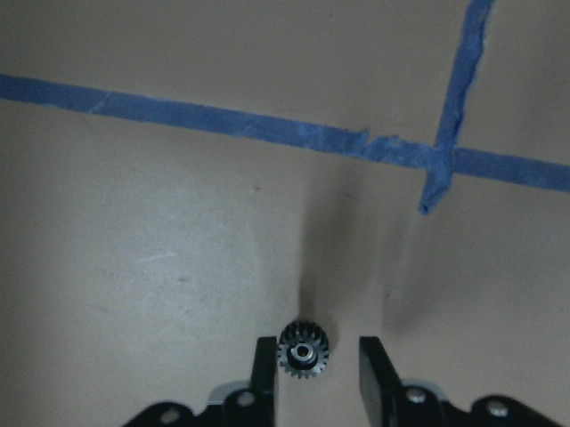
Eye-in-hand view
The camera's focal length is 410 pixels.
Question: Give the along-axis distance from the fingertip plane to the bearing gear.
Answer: Roughly 0.013 m.

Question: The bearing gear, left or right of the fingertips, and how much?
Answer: Probably 0.005 m left.

